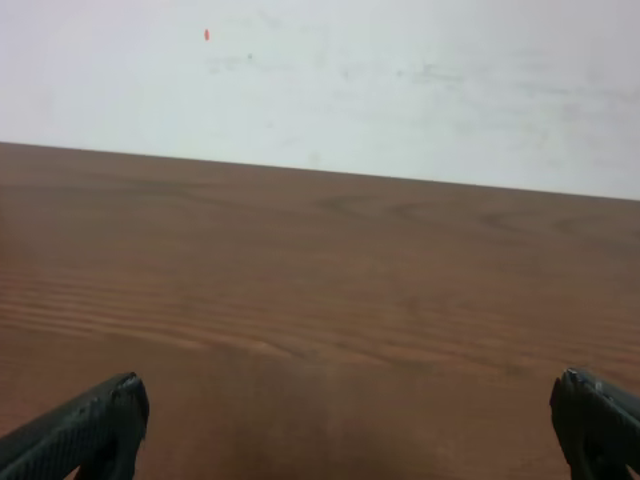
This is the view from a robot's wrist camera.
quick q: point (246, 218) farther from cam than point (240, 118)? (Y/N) N
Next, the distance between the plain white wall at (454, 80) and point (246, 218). 30.4 centimetres
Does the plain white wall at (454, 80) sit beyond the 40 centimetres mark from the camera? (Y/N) Y
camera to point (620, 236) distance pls 49.4 centimetres
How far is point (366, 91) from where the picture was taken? 54.6 centimetres
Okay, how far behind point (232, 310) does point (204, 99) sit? 22.0 centimetres
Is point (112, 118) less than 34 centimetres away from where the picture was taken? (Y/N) N
